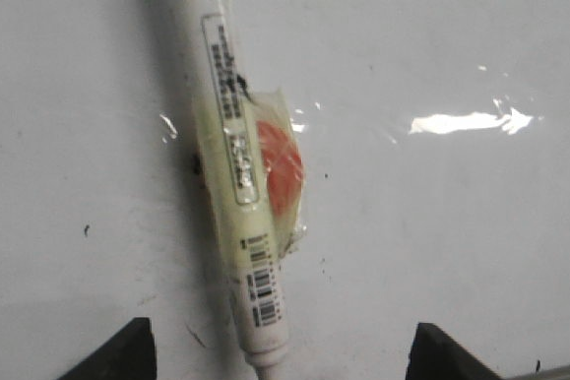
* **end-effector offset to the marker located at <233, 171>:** Left by 1.2 cm, then up by 4.0 cm, then forward by 1.9 cm.
